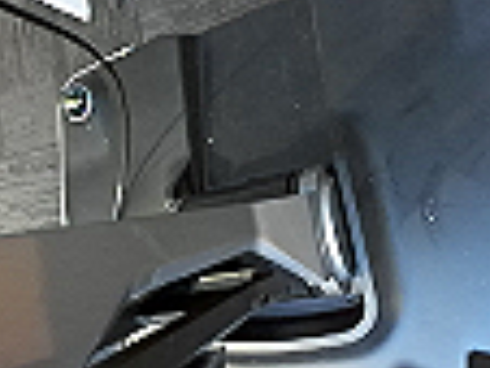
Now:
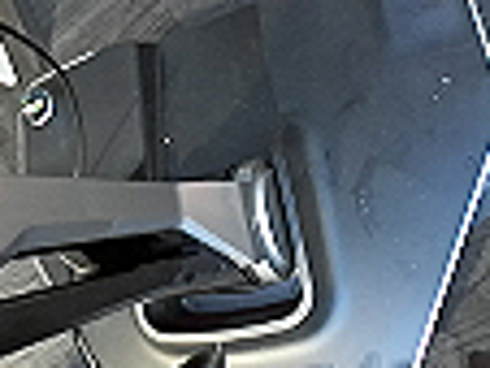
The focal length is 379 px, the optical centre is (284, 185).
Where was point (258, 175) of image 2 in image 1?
[321, 186]
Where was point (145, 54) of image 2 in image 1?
[187, 46]
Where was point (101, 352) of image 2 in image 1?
hidden
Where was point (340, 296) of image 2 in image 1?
[404, 307]
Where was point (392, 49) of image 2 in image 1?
[464, 46]
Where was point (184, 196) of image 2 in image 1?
[262, 217]
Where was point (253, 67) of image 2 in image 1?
[304, 61]
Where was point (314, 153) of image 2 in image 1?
[376, 158]
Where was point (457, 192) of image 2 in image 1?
out of view
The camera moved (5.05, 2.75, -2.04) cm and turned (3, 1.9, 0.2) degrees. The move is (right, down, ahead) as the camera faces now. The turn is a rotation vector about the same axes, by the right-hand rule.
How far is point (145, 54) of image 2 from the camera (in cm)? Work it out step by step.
Same point in image 1: (187, 46)
Lens distortion: small
Corrected for the turn = (187, 46) rotated by (-3, -1.9, -0.2) degrees = (175, 67)
Parallax in x = 175 - 145 = 30 px
Pixels from centre = 175 - 284 = -109 px
Depth = (focal length × move right - pixels from centre × move ahead) / parallax = (379 × 5.05 - (-109) × (-2.04)) / 30 = (1913.95 - 222.36) / 30 = 1691.59 / 30 = 56.4 cm
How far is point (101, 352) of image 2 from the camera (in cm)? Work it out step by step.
Same point in image 1: hidden, so can't triangulate
Depth ≈ 48.1 cm
